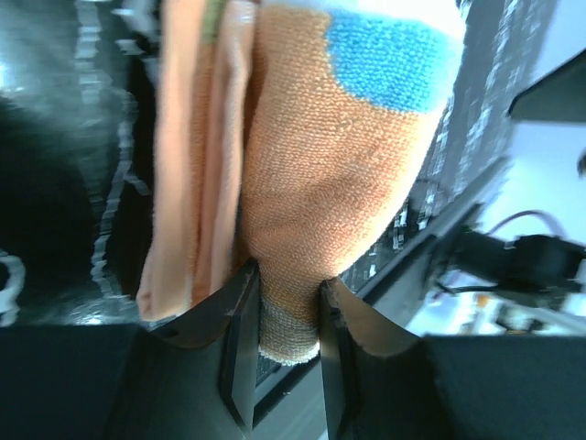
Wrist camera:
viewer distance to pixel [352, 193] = 110 millimeters
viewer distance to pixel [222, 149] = 119 millimeters
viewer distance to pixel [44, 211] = 96 millimeters
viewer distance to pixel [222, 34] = 113 millimeters
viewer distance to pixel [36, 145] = 89 millimeters
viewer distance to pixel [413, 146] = 106 millimeters
